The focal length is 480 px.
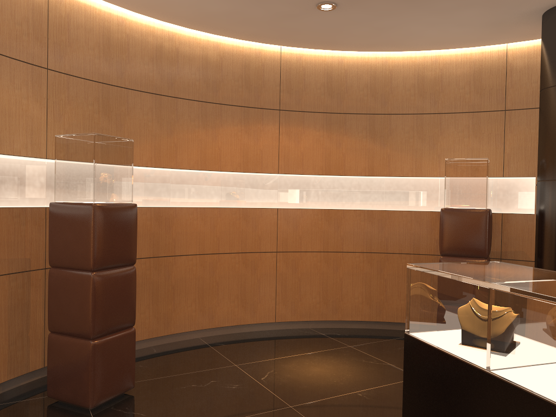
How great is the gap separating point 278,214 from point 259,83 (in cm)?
153

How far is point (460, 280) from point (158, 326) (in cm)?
360

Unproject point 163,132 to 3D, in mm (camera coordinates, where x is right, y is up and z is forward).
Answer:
(-1179, 787, 4966)

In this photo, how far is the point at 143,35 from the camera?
4781mm

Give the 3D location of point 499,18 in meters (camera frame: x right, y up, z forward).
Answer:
(2.09, 1.80, 4.56)

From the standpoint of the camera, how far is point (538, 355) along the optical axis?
5.84ft

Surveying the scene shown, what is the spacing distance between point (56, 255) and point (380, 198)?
3668mm

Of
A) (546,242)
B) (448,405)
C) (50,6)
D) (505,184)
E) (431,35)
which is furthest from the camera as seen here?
(505,184)

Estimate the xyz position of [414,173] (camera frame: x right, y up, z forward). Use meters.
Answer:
(1.62, 0.42, 5.72)

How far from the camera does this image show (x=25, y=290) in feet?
12.7

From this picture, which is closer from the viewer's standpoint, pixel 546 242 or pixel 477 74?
pixel 546 242

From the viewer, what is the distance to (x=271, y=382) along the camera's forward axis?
161 inches

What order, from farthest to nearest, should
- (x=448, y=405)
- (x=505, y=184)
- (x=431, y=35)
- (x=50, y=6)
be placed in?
(x=505, y=184)
(x=431, y=35)
(x=50, y=6)
(x=448, y=405)

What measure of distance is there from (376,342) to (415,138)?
241 cm

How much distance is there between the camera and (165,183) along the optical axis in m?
5.00

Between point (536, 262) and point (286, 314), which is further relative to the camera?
point (286, 314)

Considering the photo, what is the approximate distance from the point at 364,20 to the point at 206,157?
214 cm

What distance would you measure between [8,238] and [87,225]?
80 cm

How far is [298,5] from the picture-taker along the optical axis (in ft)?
14.3

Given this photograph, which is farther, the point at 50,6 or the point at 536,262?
the point at 536,262

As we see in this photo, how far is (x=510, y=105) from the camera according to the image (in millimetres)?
5353

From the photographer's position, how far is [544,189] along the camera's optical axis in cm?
435

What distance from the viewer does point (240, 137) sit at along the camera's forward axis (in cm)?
547
